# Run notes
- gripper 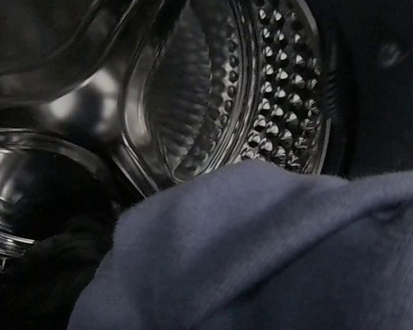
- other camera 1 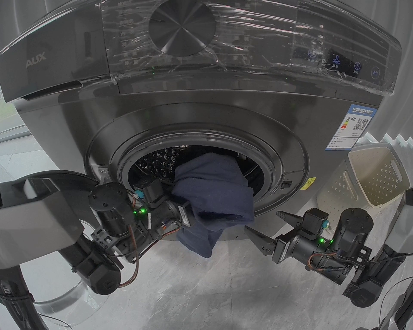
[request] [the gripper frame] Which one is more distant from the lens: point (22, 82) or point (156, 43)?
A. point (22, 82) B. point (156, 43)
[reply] B.
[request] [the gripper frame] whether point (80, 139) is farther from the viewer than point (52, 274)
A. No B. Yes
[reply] B.
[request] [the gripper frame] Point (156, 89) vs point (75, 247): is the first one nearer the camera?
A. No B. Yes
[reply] A.
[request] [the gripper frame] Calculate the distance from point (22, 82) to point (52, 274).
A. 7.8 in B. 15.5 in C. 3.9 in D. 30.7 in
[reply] A.
